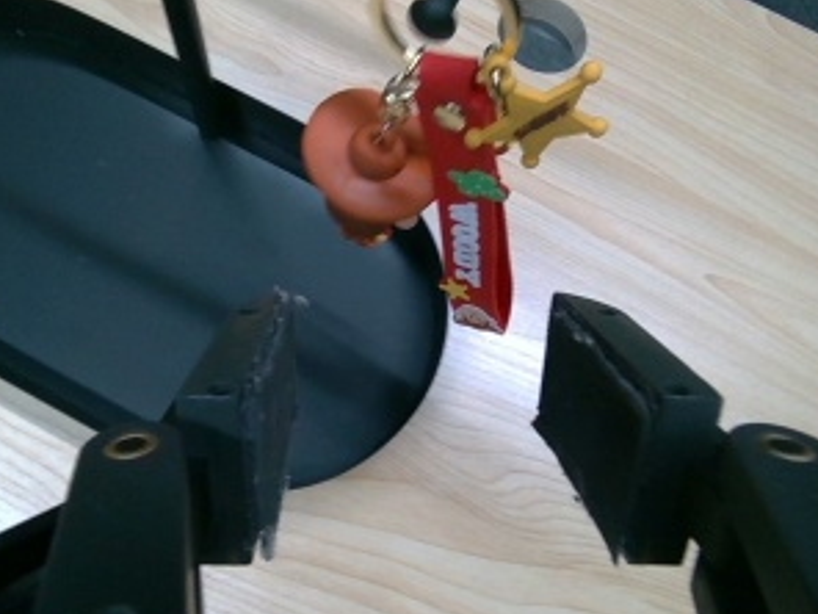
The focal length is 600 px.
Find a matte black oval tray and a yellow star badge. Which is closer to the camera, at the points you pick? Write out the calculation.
Matte black oval tray: at (20, 203), depth ≈ 27.3 cm
Yellow star badge: at (460, 286), depth ≈ 18.8 cm
Compare the depths: 18.8 < 27.3
Closer: yellow star badge
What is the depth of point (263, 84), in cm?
30.2
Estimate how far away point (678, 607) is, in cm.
26.2
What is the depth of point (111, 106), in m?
0.287
